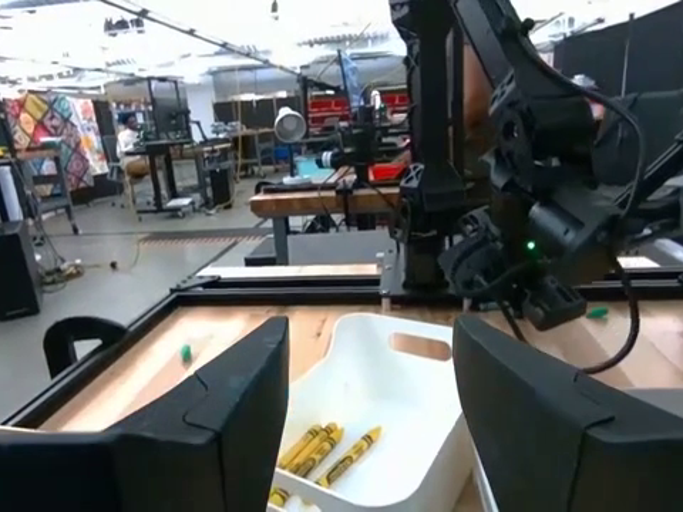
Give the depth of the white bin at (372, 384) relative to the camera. Estimated at 0.406 meters.
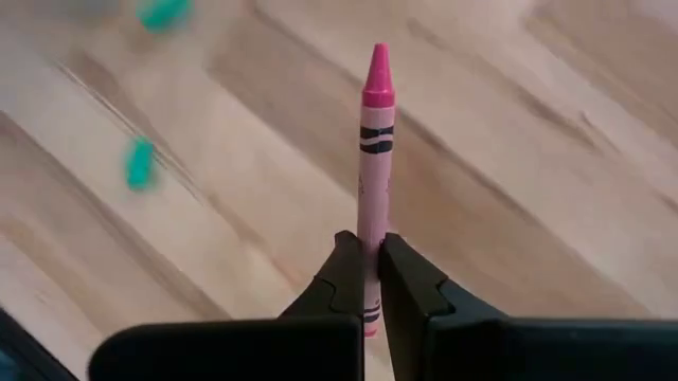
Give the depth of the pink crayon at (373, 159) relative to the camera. Estimated at 0.090 meters.
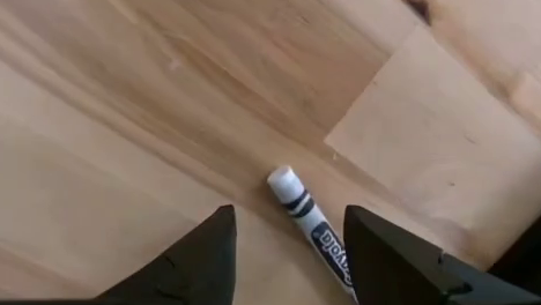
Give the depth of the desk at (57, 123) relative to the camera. Estimated at 0.101 meters.
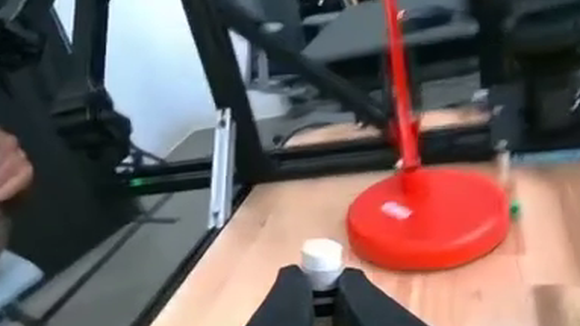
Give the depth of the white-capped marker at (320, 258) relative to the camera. Estimated at 0.097 meters.
